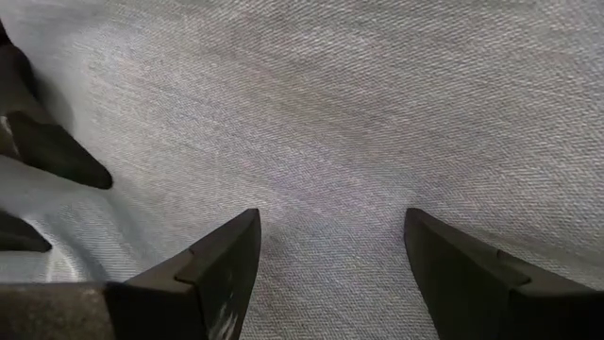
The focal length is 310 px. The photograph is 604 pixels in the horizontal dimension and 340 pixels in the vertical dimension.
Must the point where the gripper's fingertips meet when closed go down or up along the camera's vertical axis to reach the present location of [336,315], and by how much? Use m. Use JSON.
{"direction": "down", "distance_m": 0.036}

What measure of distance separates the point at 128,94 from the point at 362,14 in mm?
116

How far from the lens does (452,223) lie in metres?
0.105

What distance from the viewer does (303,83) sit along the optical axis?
118 mm

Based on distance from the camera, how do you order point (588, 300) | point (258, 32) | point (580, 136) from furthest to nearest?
point (258, 32), point (580, 136), point (588, 300)

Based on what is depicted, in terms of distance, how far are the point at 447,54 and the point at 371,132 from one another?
0.035 meters

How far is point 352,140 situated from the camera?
4.50 inches

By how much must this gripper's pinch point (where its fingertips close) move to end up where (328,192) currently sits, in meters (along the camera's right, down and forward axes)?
(-0.001, -0.011, 0.008)

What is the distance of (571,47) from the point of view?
0.291 feet

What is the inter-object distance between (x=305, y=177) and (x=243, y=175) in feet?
0.091

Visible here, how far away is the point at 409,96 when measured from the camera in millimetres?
104

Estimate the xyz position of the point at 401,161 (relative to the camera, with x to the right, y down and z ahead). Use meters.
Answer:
(0.035, -0.004, 0.109)

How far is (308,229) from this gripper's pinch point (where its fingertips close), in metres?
0.013

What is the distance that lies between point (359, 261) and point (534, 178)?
6.3 centimetres

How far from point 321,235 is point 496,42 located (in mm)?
87

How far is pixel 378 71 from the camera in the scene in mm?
107

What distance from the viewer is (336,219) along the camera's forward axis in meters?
0.116

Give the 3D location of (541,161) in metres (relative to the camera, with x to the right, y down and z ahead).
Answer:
(0.073, -0.003, 0.093)

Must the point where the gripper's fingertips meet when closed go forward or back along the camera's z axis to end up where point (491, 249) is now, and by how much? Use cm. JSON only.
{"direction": "back", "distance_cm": 3.5}

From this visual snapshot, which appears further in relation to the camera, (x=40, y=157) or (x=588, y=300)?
(x=40, y=157)

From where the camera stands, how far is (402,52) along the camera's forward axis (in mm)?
104

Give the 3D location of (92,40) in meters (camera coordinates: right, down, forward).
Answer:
(-0.111, -0.069, 0.158)

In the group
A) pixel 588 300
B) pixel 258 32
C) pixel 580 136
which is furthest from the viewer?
pixel 258 32

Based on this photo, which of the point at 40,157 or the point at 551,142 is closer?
the point at 551,142

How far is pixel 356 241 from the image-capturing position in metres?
0.114

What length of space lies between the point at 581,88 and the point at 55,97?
0.772 feet
